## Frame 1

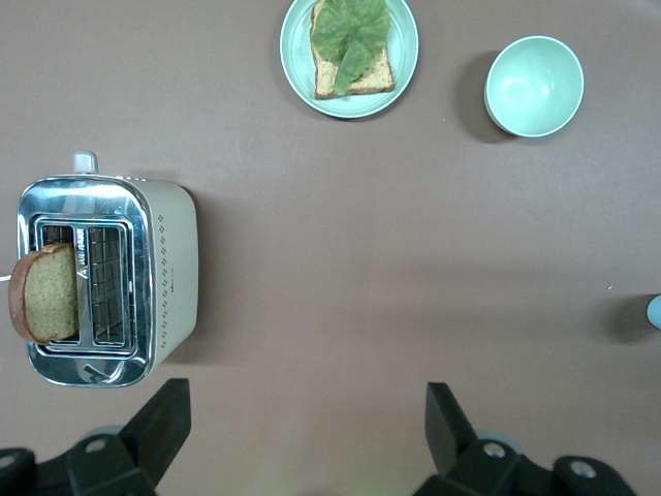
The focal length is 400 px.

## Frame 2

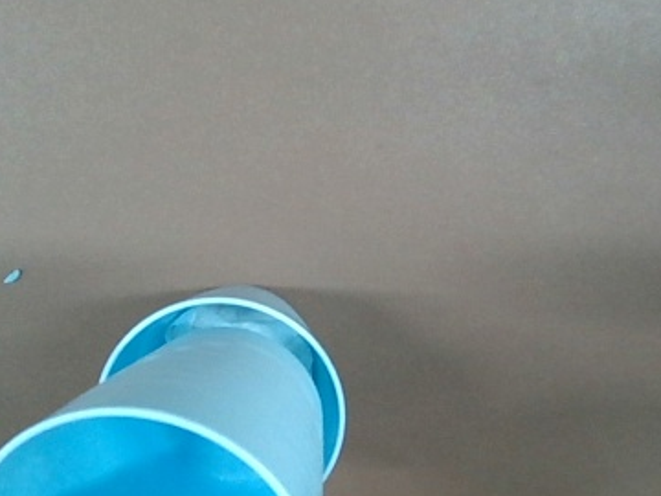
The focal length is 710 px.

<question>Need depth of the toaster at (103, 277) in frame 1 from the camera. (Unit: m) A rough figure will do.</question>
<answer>0.47 m</answer>
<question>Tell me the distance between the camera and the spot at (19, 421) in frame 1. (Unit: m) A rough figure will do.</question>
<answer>0.66 m</answer>
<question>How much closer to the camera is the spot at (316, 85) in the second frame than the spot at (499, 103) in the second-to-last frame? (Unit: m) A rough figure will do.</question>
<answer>0.30 m</answer>
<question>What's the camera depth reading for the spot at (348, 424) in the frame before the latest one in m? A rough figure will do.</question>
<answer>0.67 m</answer>
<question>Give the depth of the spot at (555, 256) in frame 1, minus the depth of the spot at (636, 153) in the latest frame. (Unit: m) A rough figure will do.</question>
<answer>0.34 m</answer>
